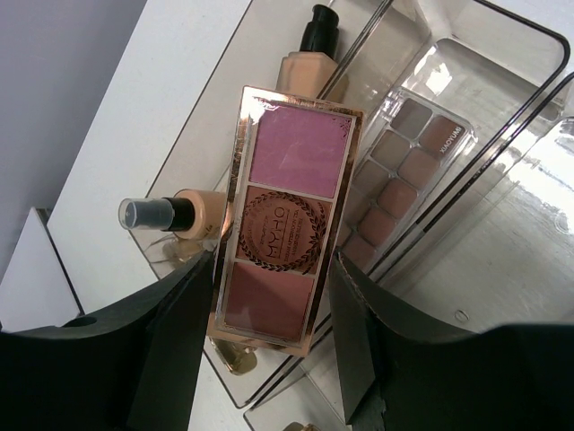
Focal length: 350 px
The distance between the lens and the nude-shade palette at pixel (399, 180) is 21.2 centimeters.
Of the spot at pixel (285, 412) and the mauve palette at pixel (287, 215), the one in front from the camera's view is the mauve palette at pixel (287, 215).
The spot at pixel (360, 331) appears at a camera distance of 8.2 centimeters.
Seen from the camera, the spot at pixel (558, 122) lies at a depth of 17.0 centimeters.
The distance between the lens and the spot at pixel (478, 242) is 18.9 centimeters.
